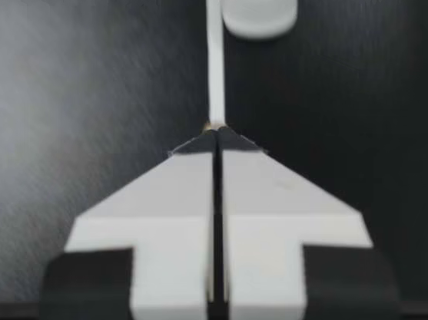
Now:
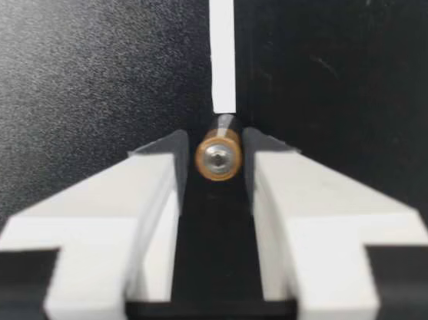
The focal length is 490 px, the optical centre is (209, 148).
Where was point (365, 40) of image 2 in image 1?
[303, 83]
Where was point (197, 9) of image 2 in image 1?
[203, 65]
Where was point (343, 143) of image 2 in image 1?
[295, 146]
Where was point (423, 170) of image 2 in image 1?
[346, 163]
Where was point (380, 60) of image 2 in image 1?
[313, 94]
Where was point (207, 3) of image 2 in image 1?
[209, 62]
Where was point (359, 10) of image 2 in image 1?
[298, 66]
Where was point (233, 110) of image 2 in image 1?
[225, 125]
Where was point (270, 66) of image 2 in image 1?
[247, 98]
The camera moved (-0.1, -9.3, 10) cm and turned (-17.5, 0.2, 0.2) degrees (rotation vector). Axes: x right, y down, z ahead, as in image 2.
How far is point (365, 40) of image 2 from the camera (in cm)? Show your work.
Same point in image 1: (303, 83)
Lens distortion: small
With the camera's turn undone = (303, 83) rotated by (17.5, -0.2, -0.2) degrees = (309, -81)
Shift in y = -81 − 40 = -121 px
Pixels from centre = -81 − 148 = -229 px
Depth = (focal length × move down − pixels from centre × move ahead) ÷ shift = (490 × (-9.3) − (-229) × 10) ÷ (-121) = (-4557 − (-2290)) ÷ (-121) = -2267 ÷ (-121) = 18.7 cm
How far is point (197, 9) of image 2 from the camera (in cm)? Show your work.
Same point in image 1: (203, 65)
Lens distortion: small
With the camera's turn undone = (203, 65) rotated by (17.5, -0.2, -0.2) degrees = (200, -103)
Shift in y = -103 − 9 = -112 px
Pixels from centre = -103 − 148 = -251 px
Depth = (focal length × move down − pixels from centre × move ahead) ÷ shift = (490 × (-9.3) − (-251) × 10) ÷ (-112) = (-4557 − (-2510)) ÷ (-112) = -2047 ÷ (-112) = 18.3 cm
